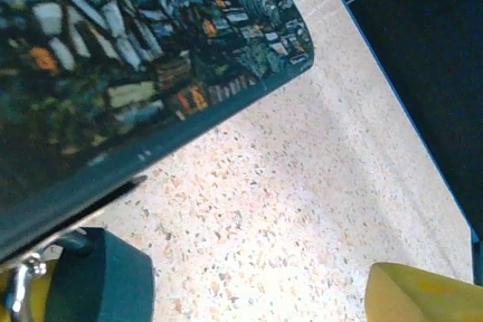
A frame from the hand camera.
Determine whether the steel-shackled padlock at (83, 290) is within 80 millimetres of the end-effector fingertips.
yep
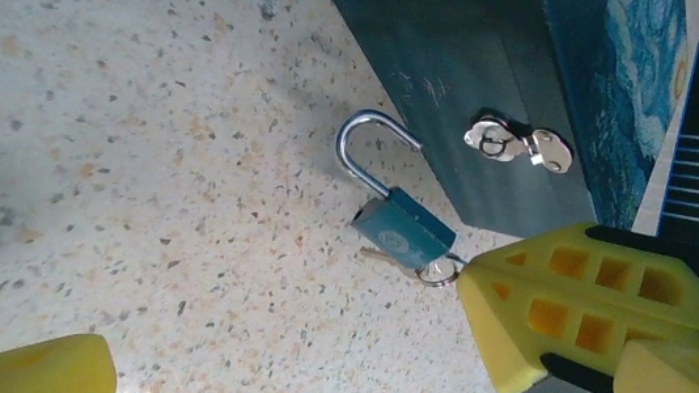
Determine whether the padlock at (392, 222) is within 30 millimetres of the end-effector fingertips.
nope
